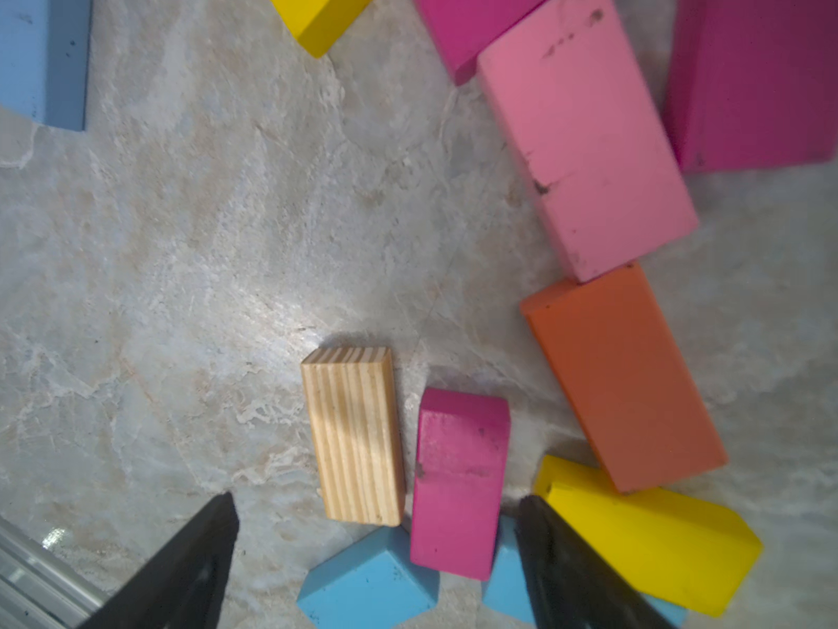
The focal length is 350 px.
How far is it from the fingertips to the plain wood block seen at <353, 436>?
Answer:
34 millimetres
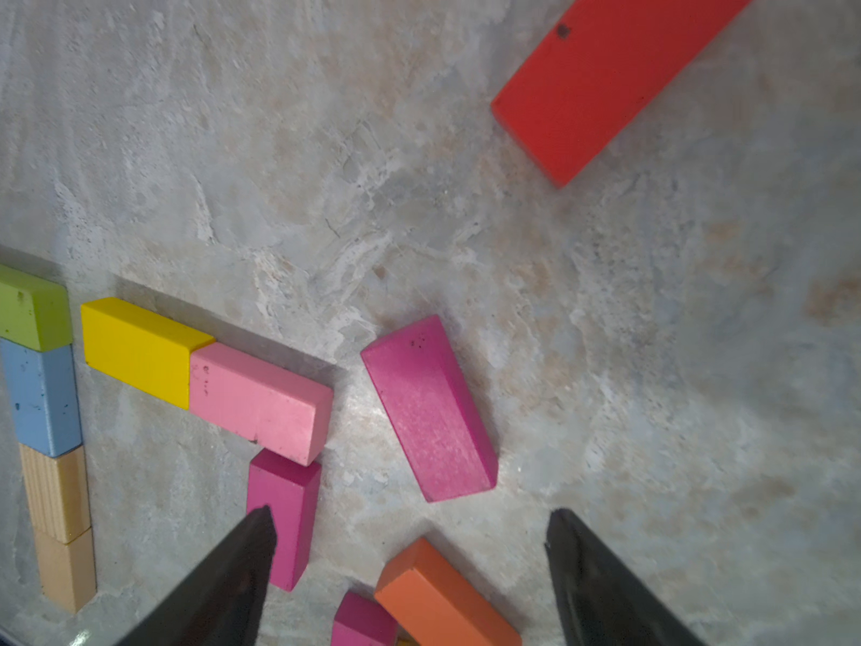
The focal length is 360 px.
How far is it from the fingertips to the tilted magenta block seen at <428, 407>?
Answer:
40 millimetres
